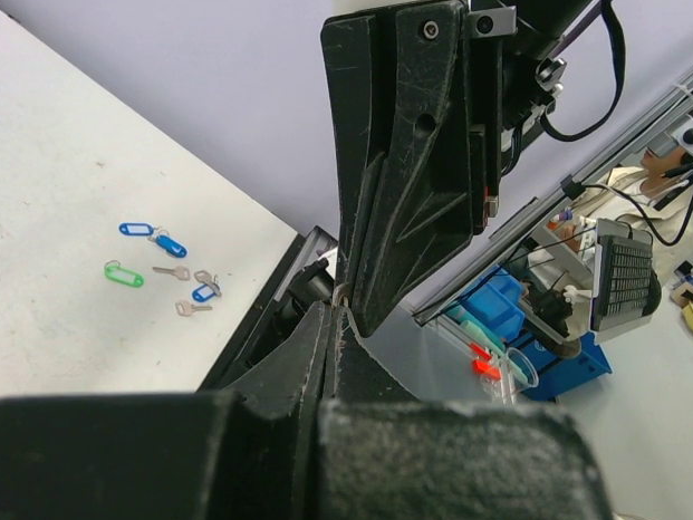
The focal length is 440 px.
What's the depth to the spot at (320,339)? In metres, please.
0.108
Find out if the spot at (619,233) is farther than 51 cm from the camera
yep
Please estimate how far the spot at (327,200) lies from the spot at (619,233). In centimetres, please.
53.1
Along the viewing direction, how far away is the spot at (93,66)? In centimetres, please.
84.5
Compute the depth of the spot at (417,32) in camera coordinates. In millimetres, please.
158
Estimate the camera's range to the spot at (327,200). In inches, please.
35.4
